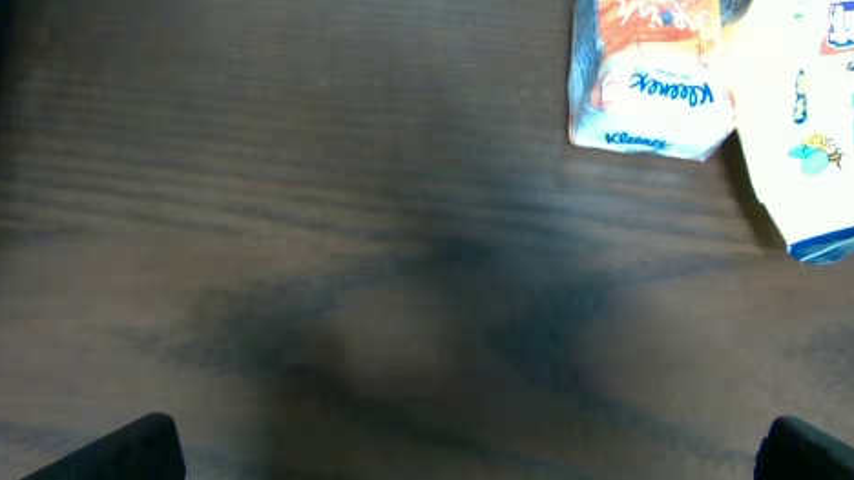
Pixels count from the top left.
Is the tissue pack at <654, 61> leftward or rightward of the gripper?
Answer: right
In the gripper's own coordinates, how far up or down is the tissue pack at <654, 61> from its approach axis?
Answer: Up 38 mm.
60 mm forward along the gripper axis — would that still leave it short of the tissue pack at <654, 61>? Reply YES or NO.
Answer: YES.
